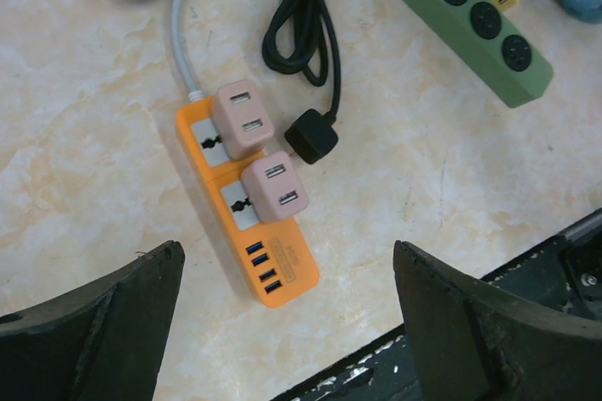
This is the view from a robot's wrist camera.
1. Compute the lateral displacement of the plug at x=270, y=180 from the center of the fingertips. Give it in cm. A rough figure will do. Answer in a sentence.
The side offset from the fingertips to the plug at x=270, y=180 works out to 1 cm to the left.
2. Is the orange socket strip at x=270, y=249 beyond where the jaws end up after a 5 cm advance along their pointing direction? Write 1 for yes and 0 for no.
1
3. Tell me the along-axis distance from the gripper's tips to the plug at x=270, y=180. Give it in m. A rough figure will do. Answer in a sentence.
Depth-wise, along the approach, the plug at x=270, y=180 lies in front of the fingers by 0.07 m.
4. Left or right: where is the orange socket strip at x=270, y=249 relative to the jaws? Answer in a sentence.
Aligning the TCP with the orange socket strip at x=270, y=249 requires a shift to the left.
